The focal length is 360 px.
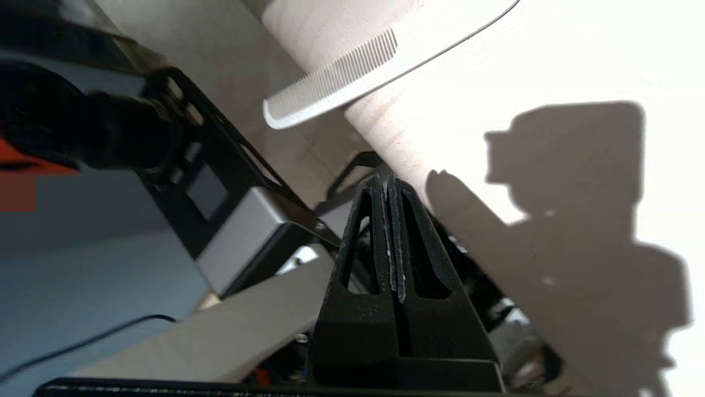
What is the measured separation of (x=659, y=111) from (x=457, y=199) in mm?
90

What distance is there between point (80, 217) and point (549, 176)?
93.5 cm

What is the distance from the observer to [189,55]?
142.1 centimetres

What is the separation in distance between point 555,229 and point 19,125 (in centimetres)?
39.9

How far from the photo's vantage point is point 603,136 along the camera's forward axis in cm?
15.0

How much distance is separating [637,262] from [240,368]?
0.21 m

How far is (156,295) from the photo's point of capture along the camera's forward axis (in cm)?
113.7

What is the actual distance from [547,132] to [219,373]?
210mm

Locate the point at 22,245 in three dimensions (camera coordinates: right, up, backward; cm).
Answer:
(-68.3, -10.0, -72.7)

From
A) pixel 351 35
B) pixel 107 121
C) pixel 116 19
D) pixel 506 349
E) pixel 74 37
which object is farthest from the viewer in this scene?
pixel 116 19

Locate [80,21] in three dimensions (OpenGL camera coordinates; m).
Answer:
(-0.994, 0.638, -1.287)

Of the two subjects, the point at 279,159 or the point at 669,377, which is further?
the point at 279,159

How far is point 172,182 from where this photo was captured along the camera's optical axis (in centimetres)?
45.0

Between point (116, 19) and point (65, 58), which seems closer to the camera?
point (65, 58)

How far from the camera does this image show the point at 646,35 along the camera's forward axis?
0.457ft

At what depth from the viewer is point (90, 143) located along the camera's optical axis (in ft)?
1.14

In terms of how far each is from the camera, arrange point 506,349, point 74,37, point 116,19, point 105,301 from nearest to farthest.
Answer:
point 506,349 → point 105,301 → point 74,37 → point 116,19

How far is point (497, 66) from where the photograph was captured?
169mm

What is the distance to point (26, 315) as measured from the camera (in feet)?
2.76

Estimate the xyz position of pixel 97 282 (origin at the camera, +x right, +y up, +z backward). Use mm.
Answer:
(-674, -224, -925)

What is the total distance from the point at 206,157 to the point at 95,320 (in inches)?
36.37

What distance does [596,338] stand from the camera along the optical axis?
0.526ft

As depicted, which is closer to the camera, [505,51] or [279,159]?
[505,51]
